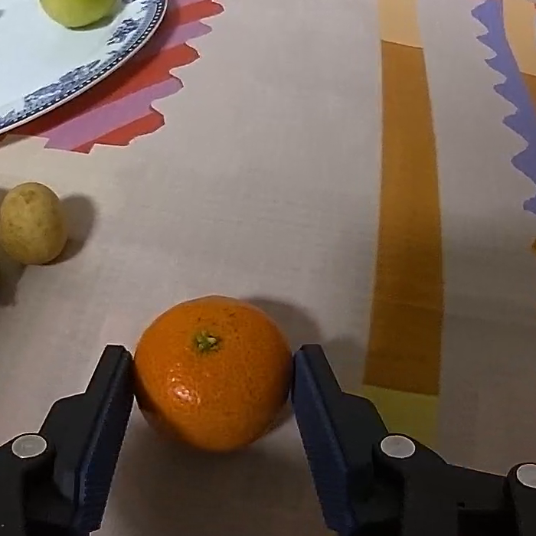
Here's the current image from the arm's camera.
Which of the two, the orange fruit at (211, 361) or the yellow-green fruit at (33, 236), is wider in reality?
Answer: The orange fruit
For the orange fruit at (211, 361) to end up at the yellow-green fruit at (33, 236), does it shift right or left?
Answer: Left
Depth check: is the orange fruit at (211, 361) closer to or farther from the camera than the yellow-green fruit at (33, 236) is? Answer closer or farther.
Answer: Closer
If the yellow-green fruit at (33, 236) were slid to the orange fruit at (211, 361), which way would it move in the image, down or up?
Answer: Down
